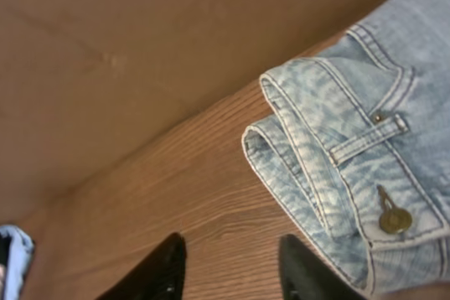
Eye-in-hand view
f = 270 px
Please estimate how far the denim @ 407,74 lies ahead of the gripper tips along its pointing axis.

approximately 11.3 cm

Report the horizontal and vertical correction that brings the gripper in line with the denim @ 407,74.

right by 11.7 cm, up by 4.1 cm

